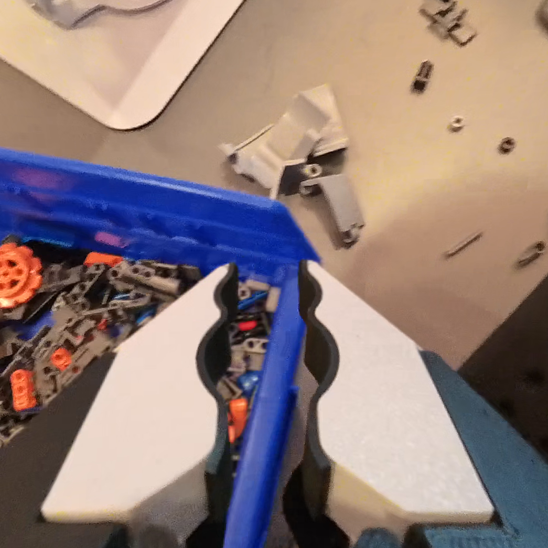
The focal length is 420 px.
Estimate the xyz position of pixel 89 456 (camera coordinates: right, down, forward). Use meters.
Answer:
(-0.031, 0.031, 0.068)

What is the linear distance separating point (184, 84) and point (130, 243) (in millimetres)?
127

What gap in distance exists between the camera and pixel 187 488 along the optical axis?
65 millimetres

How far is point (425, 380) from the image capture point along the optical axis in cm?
8.5

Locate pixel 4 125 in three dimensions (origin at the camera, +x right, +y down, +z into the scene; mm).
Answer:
(-193, -103, 312)

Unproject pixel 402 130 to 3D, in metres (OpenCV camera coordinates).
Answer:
(0.079, -0.086, 0.273)

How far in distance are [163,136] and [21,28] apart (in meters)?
0.144

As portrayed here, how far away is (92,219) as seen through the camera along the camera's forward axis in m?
0.223

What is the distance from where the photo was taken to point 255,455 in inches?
7.33

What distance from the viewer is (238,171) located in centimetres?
26.5

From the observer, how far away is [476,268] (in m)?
0.246

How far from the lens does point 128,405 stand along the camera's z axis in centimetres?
7.8

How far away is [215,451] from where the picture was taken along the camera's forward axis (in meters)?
0.069

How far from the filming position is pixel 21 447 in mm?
69
